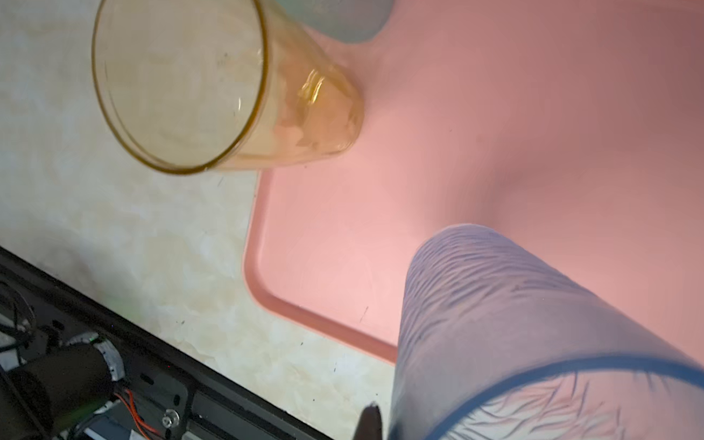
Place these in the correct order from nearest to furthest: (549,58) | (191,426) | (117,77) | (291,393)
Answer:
(117,77) < (549,58) < (291,393) < (191,426)

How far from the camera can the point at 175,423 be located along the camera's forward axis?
1.137 ft

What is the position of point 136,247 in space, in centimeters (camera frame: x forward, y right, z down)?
(35.8, -19.4, 2.3)

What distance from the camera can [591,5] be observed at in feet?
0.680

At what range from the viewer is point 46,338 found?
1.252 feet

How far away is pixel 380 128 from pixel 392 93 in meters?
0.025

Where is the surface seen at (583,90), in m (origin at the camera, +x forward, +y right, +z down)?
(0.214, 0.148, -0.077)

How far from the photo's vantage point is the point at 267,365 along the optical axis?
32.3 cm

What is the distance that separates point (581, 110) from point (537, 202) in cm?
6.1

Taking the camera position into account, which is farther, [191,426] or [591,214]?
[191,426]

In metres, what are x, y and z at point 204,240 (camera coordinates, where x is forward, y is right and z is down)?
(0.331, -0.124, 0.016)

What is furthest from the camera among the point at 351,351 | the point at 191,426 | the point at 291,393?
the point at 191,426

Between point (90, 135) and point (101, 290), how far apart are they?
0.451 ft

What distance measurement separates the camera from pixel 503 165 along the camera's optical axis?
0.236m

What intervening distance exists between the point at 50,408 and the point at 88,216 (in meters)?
0.156

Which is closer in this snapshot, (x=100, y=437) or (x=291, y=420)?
(x=291, y=420)

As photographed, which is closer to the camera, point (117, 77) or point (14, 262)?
point (117, 77)

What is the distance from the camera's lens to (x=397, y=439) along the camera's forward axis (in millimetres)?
75

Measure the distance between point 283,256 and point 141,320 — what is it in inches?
6.50

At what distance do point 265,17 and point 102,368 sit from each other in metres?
0.343

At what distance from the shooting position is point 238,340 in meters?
0.330

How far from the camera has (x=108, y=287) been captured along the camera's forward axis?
37.6cm

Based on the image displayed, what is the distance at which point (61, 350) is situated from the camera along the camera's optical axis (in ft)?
1.129
